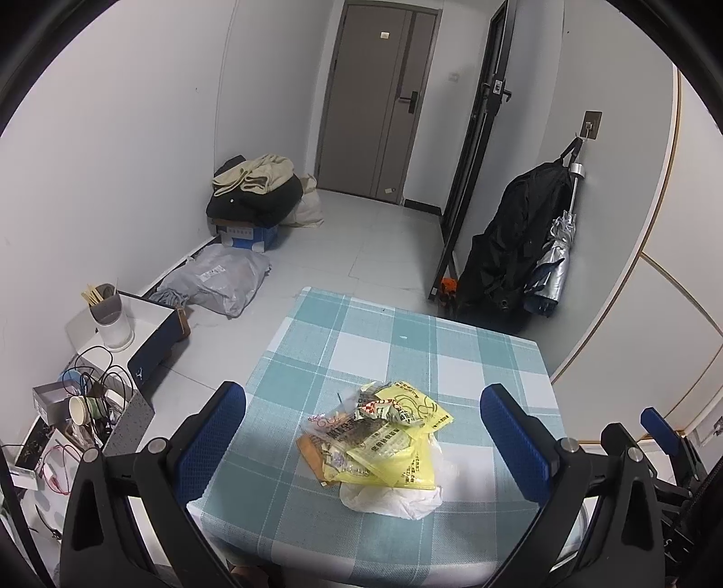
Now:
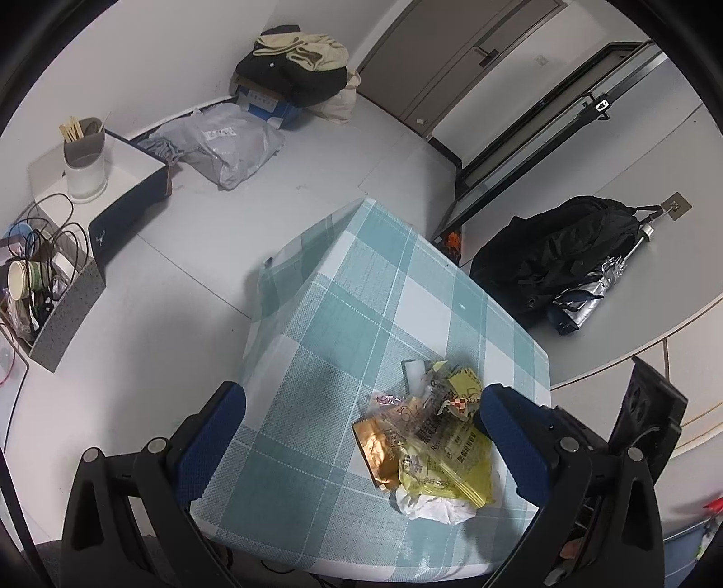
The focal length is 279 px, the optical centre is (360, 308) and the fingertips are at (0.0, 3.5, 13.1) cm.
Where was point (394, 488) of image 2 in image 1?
[337, 485]
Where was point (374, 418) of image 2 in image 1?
[308, 432]
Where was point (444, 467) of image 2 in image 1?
[353, 455]
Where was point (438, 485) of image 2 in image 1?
[358, 473]
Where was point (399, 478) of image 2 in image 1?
[323, 470]
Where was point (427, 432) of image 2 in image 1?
[342, 433]
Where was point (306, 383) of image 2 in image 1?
[259, 418]
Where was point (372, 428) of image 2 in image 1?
[308, 439]
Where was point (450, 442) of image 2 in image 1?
[368, 438]
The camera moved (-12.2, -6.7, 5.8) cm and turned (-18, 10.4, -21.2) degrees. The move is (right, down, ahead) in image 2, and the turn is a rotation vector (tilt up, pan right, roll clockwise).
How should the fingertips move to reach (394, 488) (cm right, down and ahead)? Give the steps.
Match in image 1: (337, 485)
Lens distortion: too large to triangulate
Estimated depth ≈ 16.3 cm
Right of the camera ≈ 2.3 cm
Down from the camera ≈ 12.5 cm
From the fingertips = (right, down, depth) − fingertips = (2.3, 12.5, 16.3) − (0.0, 3.5, 13.1) = (2.3, 9.0, 3.2) cm
Would the fingertips close on that exact spot? no
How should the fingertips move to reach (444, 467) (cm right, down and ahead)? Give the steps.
Match in image 1: (353, 455)
Lens distortion: too large to triangulate
Estimated depth ≈ 15.2 cm
Right of the camera ≈ 5.4 cm
Down from the camera ≈ 10.2 cm
From the fingertips = (right, down, depth) − fingertips = (5.4, 10.2, 15.2) − (0.0, 3.5, 13.1) = (5.4, 6.7, 2.1) cm
Would the fingertips close on that exact spot? no
